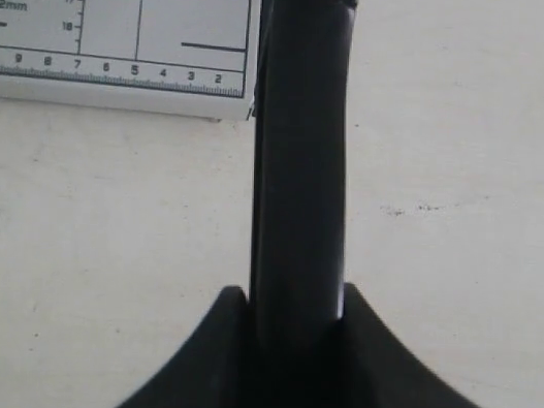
The estimated depth of the spot at pixel column 449, row 229 from the camera is 23.3 centimeters.
The estimated depth of the spot at pixel column 498, row 183 from the camera is 23.6 centimeters.
The estimated depth of the spot at pixel column 140, row 127 from the camera is 22.3 centimeters.
The estimated depth of the spot at pixel column 302, row 390 from the camera is 8.5 centimeters.
The estimated depth of the spot at pixel column 278, row 169 from the camera is 9.3 centimeters.
The estimated depth of the spot at pixel column 396, row 327 from the camera is 23.1 centimeters.
The spot at pixel column 65, row 67 is at a depth of 18.4 centimeters.
